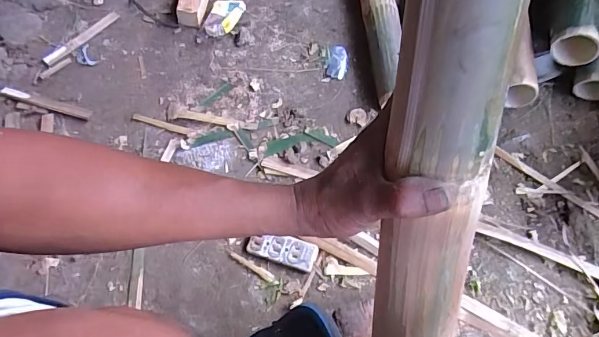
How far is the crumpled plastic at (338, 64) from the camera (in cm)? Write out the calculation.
Opposite edges: (338, 45), (336, 79)
Actual span ≈ 6.8 cm
Span in the image = √((338 − 336)² + (79 − 45)²) = 34 px
Focal length ≈ 430 px
Depth = focal length × actual span / span in the image = 430 × 6.8 / 34 = 86.0 cm
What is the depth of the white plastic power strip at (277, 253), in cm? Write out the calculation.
Opposite edges: (249, 238), (316, 261)
Actual span ≈ 10.8 cm
Span in the image = √((316 − 249)² + (261 − 238)²) = 71 px
Depth = focal length × actual span / span in the image = 430 × 10.8 / 71 = 65.4 cm
